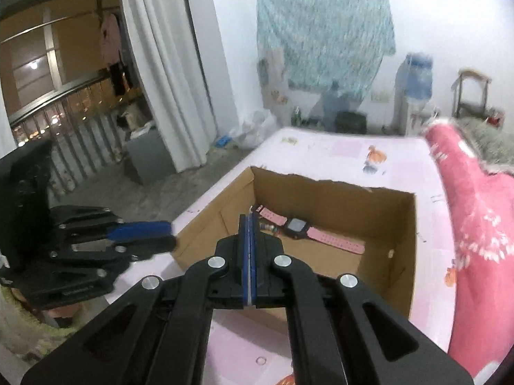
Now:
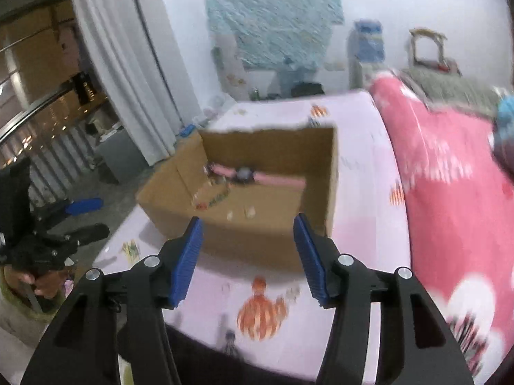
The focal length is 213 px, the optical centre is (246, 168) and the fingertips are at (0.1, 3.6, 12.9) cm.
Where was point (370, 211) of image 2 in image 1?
[427, 292]
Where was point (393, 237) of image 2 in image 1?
[441, 321]
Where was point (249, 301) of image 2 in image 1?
[285, 380]
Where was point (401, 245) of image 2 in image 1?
[445, 329]
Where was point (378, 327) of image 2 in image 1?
out of view
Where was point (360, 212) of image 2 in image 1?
[422, 296]
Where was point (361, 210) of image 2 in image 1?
[423, 293]
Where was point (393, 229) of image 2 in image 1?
[442, 312]
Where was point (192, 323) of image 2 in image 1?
out of view
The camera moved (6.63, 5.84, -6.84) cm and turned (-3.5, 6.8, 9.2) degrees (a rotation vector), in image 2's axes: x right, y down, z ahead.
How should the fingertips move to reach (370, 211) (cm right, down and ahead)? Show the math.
Match in image 1: (427, 292)
Lens distortion: too large to triangulate
Depth ≈ 30.1 cm
Right of the camera ≈ 20.2 cm
Down from the camera ≈ 7.0 cm
Offset = (right, down, depth) - fingertips = (20.2, 7.0, 30.1) - (0.1, 3.6, 12.9) = (20.1, 3.4, 17.2) cm
Is that point where the fingertips would close? no
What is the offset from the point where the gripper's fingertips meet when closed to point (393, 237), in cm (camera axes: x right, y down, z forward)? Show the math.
Match in image 1: (441, 321)
Lens distortion: too large to triangulate
Depth ≈ 24.6 cm
Right of the camera ≈ 21.6 cm
Down from the camera ≈ 10.1 cm
Offset = (right, down, depth) - fingertips = (21.6, 10.1, 24.6) - (0.1, 3.6, 12.9) = (21.5, 6.5, 11.7) cm
Is that point where the fingertips would close? no
